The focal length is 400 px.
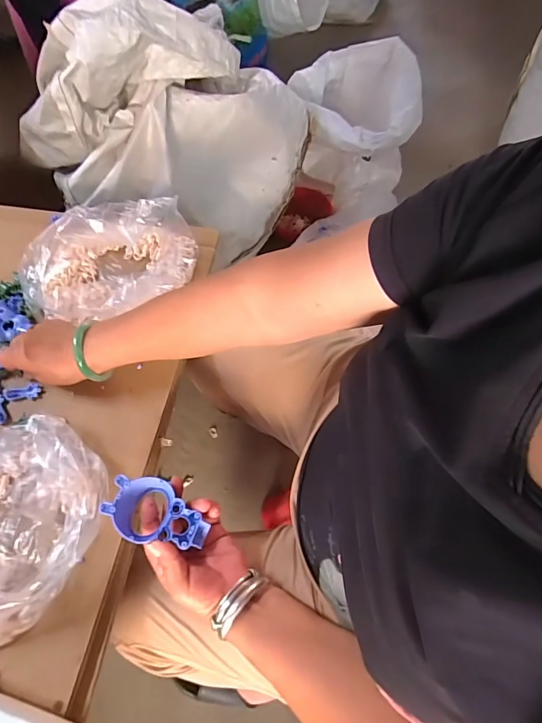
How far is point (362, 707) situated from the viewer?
0.974ft

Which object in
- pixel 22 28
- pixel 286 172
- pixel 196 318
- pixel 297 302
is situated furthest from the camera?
pixel 22 28

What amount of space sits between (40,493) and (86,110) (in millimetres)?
637

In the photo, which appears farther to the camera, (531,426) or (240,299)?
(240,299)

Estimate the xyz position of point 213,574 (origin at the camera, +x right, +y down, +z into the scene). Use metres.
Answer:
(-0.056, 0.207, 0.389)

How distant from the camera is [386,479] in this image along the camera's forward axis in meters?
0.265

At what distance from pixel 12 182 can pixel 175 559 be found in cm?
154.0

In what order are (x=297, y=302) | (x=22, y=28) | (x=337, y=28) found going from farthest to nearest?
(x=337, y=28) → (x=22, y=28) → (x=297, y=302)

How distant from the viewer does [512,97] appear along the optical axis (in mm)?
1188

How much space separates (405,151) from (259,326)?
1.191 meters

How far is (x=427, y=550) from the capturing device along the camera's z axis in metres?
0.227

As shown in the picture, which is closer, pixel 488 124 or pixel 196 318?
pixel 196 318

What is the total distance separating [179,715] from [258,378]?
0.617m

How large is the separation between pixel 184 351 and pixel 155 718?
683 mm

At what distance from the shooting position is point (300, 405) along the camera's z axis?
0.531 m

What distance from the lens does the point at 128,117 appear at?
71.5cm

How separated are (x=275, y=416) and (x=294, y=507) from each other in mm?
143

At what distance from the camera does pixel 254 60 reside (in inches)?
54.06

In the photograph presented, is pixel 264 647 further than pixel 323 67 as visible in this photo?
No

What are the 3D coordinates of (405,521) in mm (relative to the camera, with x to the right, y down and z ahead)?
(80, 96, 245)

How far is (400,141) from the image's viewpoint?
969 mm

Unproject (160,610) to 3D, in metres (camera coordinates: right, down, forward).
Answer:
(-0.117, 0.261, 0.416)

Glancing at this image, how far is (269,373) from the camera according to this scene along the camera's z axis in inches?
21.32
